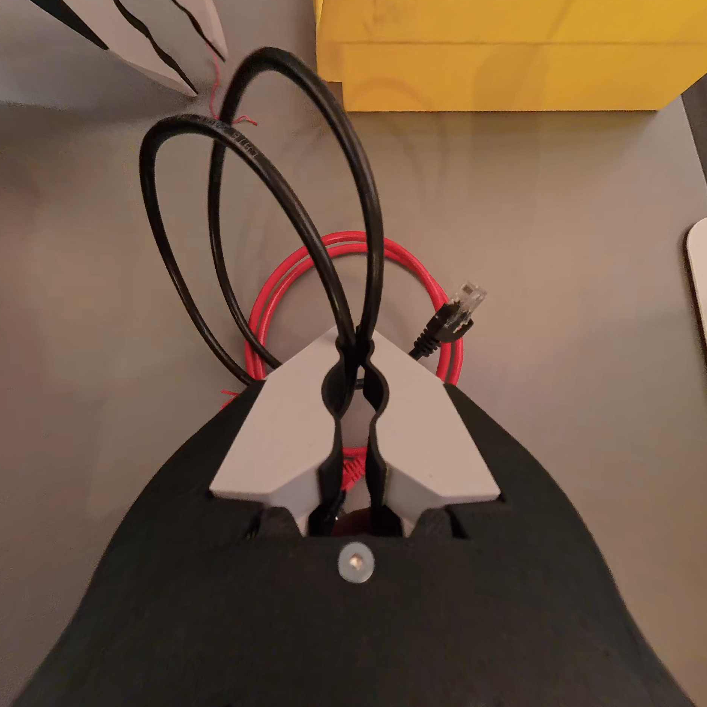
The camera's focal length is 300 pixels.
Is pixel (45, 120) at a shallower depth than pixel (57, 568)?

nope

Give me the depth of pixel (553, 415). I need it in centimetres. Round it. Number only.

20

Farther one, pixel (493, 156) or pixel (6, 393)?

pixel (493, 156)

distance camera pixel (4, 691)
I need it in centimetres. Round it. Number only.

17

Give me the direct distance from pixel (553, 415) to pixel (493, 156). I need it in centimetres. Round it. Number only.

20

